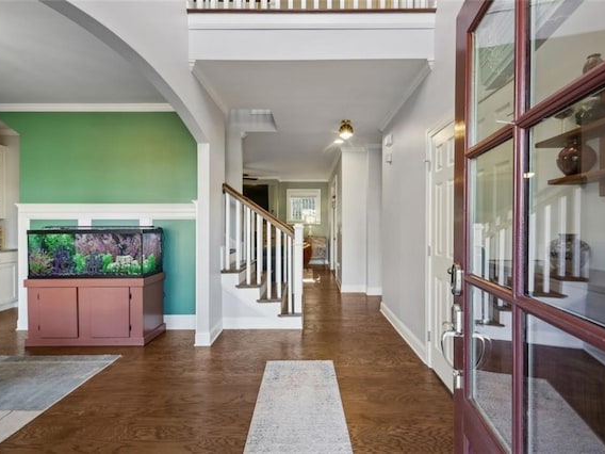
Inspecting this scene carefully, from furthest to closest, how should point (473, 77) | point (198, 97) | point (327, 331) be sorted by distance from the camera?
point (327, 331) > point (198, 97) > point (473, 77)

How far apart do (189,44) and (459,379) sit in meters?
3.08

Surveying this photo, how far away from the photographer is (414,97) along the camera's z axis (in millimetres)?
3303

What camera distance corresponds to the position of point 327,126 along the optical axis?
4749 millimetres

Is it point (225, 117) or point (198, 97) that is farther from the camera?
point (225, 117)

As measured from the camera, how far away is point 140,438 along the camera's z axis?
6.42ft

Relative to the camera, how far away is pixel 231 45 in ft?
9.58

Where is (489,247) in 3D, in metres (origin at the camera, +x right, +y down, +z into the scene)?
(0.53, 0.06, 0.97)

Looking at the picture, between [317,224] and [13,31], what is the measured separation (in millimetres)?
8775

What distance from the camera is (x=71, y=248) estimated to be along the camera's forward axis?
3.47 m

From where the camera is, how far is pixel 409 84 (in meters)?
3.30

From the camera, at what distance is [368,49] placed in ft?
9.39

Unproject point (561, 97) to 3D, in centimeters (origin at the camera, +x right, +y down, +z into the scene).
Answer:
(45, -23, 60)

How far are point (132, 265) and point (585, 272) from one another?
363 cm

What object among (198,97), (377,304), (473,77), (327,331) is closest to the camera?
(473,77)

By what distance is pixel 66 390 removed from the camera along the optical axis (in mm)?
2508

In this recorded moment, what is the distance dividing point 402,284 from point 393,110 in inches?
77.1

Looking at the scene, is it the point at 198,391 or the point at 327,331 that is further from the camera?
the point at 327,331

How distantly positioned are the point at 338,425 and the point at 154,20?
287 cm

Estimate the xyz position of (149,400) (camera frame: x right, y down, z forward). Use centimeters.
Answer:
(-103, 117, 236)

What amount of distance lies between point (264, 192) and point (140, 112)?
6.75 m

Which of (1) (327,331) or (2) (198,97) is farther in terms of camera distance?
(1) (327,331)

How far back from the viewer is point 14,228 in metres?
5.07
